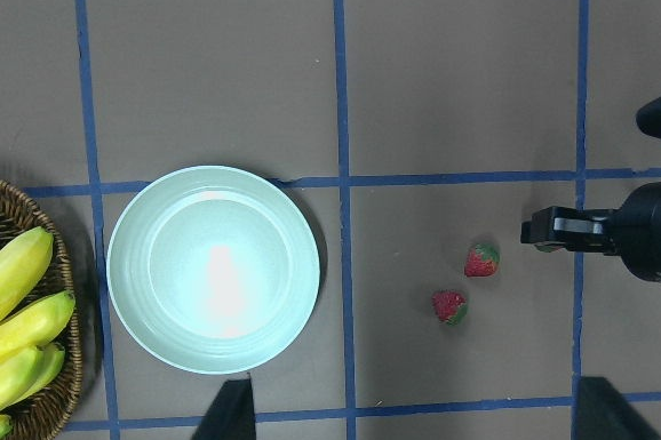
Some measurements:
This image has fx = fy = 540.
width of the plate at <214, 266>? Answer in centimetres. 19.4 cm
